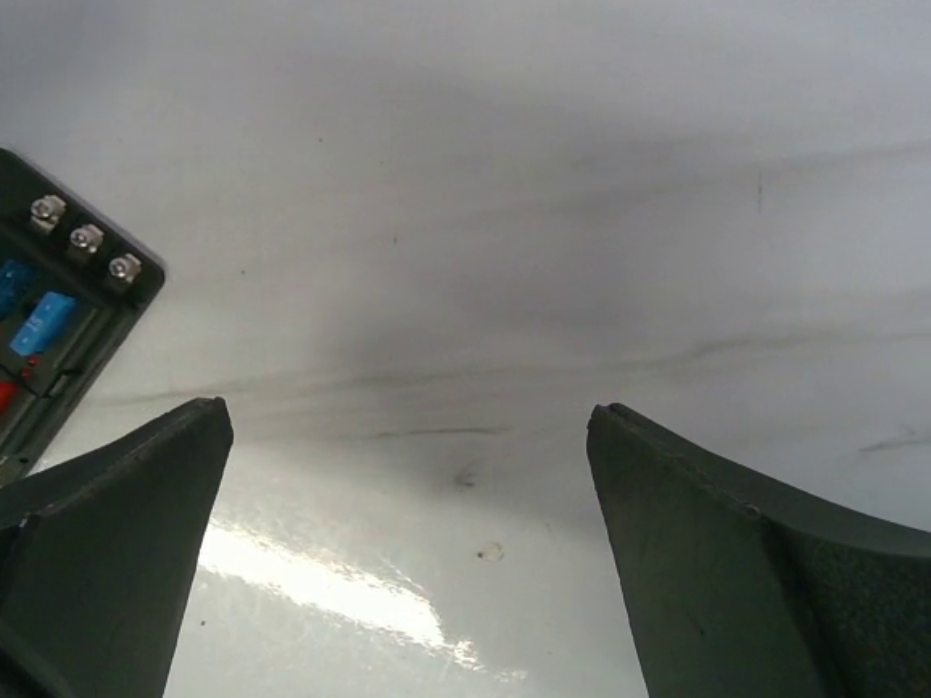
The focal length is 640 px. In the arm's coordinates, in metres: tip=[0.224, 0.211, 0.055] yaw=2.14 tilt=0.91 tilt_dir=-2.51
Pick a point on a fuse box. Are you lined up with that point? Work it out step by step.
Fuse box: pixel (23, 287)
Spot straight below the gripper: (413, 403)
Offset right in the picture: about -0.107 m
Offset up in the picture: about 0.034 m
Picture right, in the arm's axes = (cos(yaw), sin(yaw)) = (cos(2.14), sin(2.14)) = (-0.539, 0.842)
Picture up, in the arm's axes = (-sin(yaw), cos(yaw)) = (-0.842, -0.539)
Move = offset right * picture right + offset up * picture up = -0.107 * (-0.539, 0.842) + 0.034 * (-0.842, -0.539) = (0.029, -0.108) m
Goal = tip + move = (0.224, 0.211) + (0.029, -0.108) = (0.253, 0.103) m
Distance to move = sqrt(0.029^2 + (-0.108)^2) = 0.112 m
Lined up (within 0.02 m)? 0.112 >= 0.02, so no
